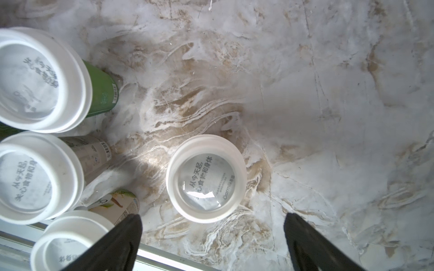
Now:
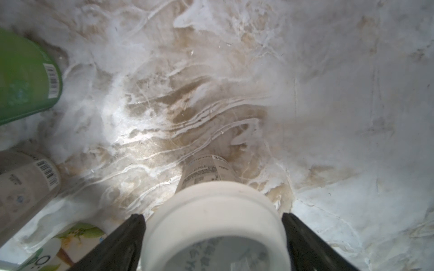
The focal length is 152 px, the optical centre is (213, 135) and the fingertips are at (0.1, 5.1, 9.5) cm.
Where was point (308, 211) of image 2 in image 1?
[285, 182]
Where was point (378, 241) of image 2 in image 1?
[351, 211]
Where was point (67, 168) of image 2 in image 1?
[116, 148]
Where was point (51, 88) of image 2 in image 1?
[114, 97]
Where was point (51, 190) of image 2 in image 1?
[107, 160]
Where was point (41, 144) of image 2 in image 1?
[103, 133]
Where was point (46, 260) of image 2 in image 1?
[105, 201]
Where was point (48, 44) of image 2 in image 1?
[113, 73]
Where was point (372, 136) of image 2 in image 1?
[324, 122]
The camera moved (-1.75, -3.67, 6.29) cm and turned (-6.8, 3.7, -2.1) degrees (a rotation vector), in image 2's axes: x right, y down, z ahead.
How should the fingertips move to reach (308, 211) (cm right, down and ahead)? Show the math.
Match in image 1: (285, 182)
Lens distortion: small
With the camera's turn undone = (285, 182) rotated by (6.8, -3.7, 2.1) degrees = (270, 164)
Disparity in y = 164 - 211 = -47 px
Pixels from centre = 164 - 135 = 29 px
Depth = (focal length * move down - pixels from centre * move ahead) / disparity = (152 * (-3.67) - 29 * 6.29) / (-47) = (-557.84 - 182.41) / (-47) = -740.25 / (-47) = 15.8 cm
Right of the camera: about 9.9 cm
Down from the camera: about 7.4 cm
From the fingertips = (right, down, depth) - fingertips = (9.9, 7.4, 15.8) - (0.1, 5.1, 9.5) = (9.8, 2.3, 6.3) cm
Between the fingers? no
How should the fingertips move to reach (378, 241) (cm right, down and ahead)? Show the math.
Match in image 1: (351, 211)
Lens distortion: small
With the camera's turn undone = (351, 211) rotated by (6.8, -3.7, 2.1) degrees = (326, 191)
Disparity in x = 326 - 378 = -52 px
Pixels from centre = 326 - 213 = 113 px
Depth = (focal length * move right - pixels from centre * move ahead) / disparity = (152 * (-1.75) - 113 * 6.29) / (-52) = (-266 - 710.77) / (-52) = -976.77 / (-52) = 18.8 cm
Right of the camera: about 20.5 cm
Down from the camera: about 12.3 cm
From the fingertips = (right, down, depth) - fingertips = (20.5, 12.3, 18.8) - (0.1, 5.1, 9.5) = (20.4, 7.2, 9.3) cm
Between the fingers? no
